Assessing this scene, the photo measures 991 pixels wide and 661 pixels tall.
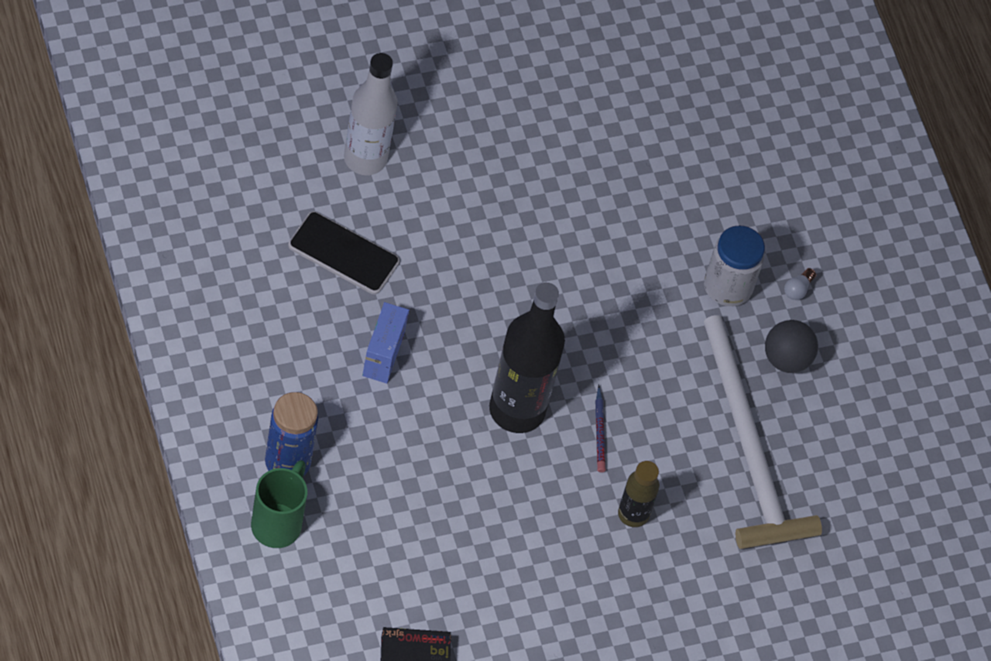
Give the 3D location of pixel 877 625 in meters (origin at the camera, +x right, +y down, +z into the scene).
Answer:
(0.494, 0.381, 5.123)

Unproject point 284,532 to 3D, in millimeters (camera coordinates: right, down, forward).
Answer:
(-269, 258, 5039)

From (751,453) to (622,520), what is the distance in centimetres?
19.8

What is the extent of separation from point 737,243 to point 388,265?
0.47m

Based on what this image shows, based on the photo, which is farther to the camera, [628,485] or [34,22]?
[34,22]

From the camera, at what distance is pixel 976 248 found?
653.9 cm

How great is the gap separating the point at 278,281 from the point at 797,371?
2.300 feet

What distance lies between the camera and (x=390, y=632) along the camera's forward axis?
16.414 feet

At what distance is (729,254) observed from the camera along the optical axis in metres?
5.25

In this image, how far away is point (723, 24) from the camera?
5.57 metres

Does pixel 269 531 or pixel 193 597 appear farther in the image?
pixel 193 597

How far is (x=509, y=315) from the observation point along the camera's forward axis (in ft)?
17.36

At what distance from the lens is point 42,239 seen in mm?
6335

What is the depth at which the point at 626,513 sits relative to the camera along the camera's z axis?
512.9cm

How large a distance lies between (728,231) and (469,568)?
58.3cm

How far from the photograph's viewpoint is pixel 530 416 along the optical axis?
5.17 metres
